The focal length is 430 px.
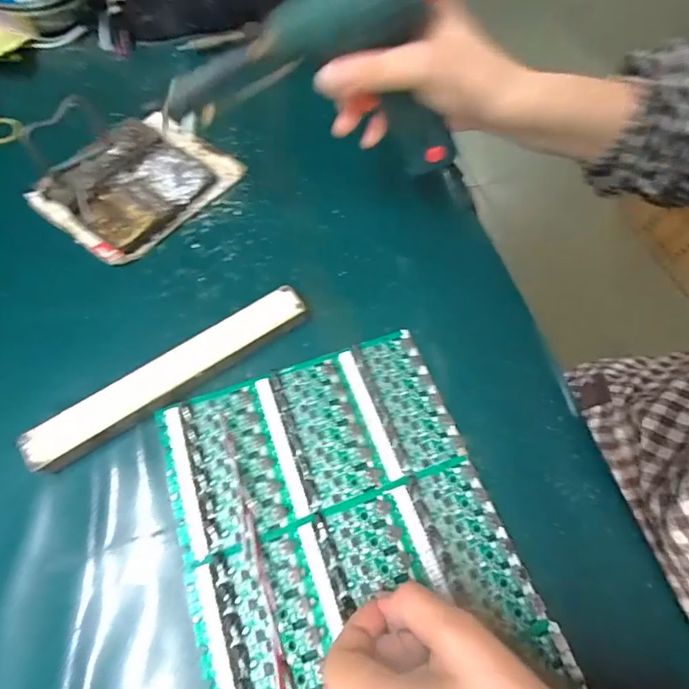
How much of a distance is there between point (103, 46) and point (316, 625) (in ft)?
1.89

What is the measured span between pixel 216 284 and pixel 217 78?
0.468ft

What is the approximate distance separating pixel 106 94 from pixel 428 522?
0.50 meters

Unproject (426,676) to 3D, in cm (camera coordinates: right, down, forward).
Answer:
(3.5, 14.2, 18.4)

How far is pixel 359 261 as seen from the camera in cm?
36.3

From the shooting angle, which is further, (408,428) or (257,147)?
(257,147)

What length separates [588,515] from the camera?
0.28 meters

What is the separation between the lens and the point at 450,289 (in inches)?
13.95

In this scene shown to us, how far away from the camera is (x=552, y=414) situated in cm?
30.5

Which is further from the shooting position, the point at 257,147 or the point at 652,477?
the point at 257,147

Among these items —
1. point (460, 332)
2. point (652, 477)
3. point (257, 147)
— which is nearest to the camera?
point (652, 477)

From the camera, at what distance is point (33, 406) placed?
305 mm

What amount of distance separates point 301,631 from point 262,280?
0.24 meters

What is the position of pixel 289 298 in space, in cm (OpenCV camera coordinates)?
(-4.2, -3.5, 32.6)

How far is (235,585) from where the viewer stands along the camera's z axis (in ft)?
0.82

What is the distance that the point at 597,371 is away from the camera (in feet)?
1.32

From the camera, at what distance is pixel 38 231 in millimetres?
363

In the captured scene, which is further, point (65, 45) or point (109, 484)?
point (65, 45)

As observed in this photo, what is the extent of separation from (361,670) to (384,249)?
0.953 ft

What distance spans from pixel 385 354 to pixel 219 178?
230 millimetres

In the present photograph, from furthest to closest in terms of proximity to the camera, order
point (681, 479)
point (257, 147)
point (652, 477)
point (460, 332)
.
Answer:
1. point (257, 147)
2. point (460, 332)
3. point (652, 477)
4. point (681, 479)

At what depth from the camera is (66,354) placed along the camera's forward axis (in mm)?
323

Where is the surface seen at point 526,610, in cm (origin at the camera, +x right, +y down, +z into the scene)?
(10.5, 15.4, 25.0)
